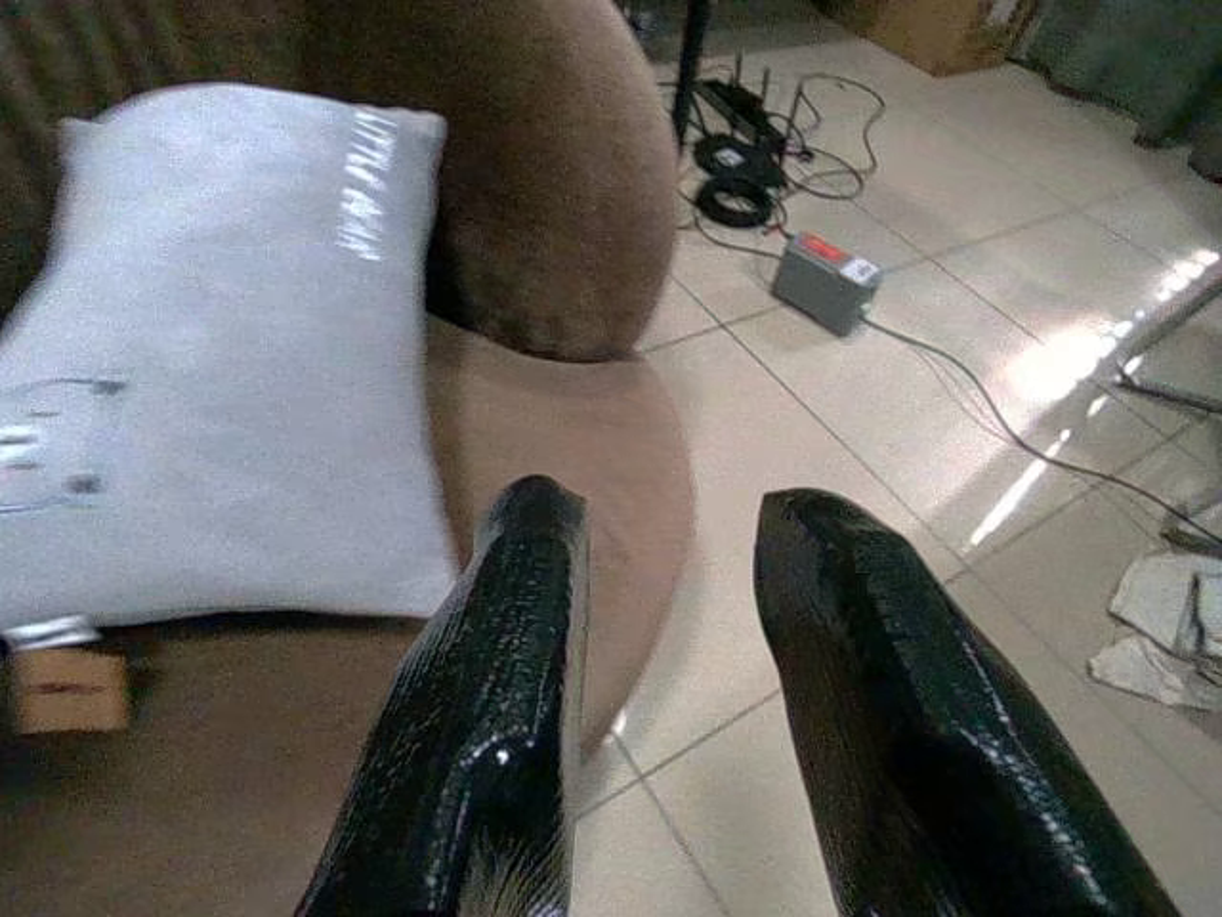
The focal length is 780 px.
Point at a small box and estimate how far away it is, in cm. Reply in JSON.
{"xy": [829, 285], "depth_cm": 138.7}
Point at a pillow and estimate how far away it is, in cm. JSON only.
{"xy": [214, 428], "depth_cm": 34.9}
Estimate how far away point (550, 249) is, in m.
0.587
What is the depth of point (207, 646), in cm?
40.1
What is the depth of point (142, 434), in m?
0.340
